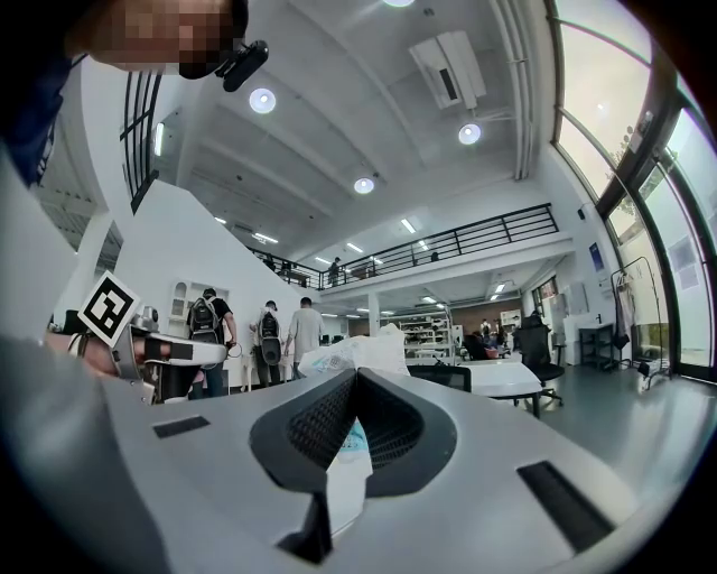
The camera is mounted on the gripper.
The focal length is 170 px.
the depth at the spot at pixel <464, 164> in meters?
approx. 3.76 m
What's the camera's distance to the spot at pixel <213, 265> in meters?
approx. 2.61 m
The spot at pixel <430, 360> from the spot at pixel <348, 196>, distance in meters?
approx. 6.09 m
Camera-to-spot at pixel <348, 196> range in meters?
approx. 5.86 m
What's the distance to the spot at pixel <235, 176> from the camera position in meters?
approx. 4.34 m
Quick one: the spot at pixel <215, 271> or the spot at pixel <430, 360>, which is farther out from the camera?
the spot at pixel <430, 360>
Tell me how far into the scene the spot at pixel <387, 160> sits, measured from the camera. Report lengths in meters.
approx. 4.47 m
